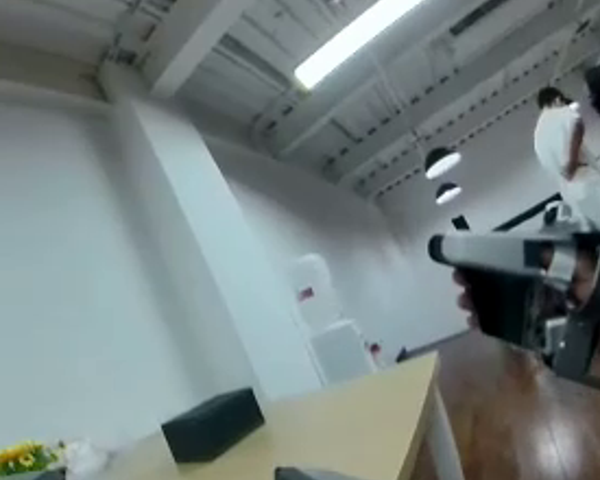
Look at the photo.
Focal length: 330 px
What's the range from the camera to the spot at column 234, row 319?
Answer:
1405 millimeters.
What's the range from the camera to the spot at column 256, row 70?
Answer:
2826 millimeters.
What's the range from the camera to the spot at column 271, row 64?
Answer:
2951 millimeters.
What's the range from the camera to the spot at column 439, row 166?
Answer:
4999 millimeters.
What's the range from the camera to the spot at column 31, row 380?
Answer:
756 millimeters.
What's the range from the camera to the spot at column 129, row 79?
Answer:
1906 millimeters.
